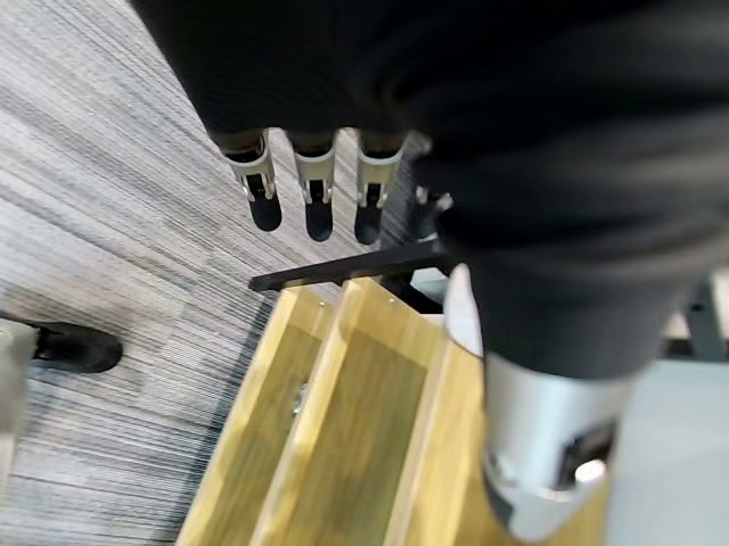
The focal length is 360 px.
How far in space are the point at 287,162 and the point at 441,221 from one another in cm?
73.0

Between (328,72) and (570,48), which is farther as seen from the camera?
(328,72)

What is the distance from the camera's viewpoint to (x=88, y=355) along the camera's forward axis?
0.49m

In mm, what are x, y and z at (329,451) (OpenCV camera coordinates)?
(-53, 187, 429)

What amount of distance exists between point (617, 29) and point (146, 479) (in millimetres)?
711

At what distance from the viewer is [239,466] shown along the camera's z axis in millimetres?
537

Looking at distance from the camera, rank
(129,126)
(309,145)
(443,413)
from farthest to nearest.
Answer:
(129,126) > (443,413) > (309,145)

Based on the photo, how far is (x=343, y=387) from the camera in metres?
0.45

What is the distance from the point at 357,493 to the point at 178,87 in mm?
690

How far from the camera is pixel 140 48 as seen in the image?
55.4 centimetres

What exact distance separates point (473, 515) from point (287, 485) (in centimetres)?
19.9

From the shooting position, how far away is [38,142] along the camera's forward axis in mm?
482

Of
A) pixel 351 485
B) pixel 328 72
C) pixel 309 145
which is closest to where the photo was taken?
pixel 328 72

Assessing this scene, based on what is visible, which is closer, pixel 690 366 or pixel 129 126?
pixel 690 366

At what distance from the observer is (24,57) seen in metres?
0.47

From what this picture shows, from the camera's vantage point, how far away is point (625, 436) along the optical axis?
393mm

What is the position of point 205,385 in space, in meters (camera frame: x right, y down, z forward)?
(-0.288, 0.152, 0.608)

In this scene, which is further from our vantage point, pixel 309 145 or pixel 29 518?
pixel 29 518

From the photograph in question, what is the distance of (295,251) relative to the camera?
72.3 centimetres

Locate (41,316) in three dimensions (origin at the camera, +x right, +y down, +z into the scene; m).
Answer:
(-0.453, 0.027, 0.480)

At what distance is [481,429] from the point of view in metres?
0.36

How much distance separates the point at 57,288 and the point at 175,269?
0.498ft

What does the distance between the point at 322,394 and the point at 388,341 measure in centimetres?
12.0
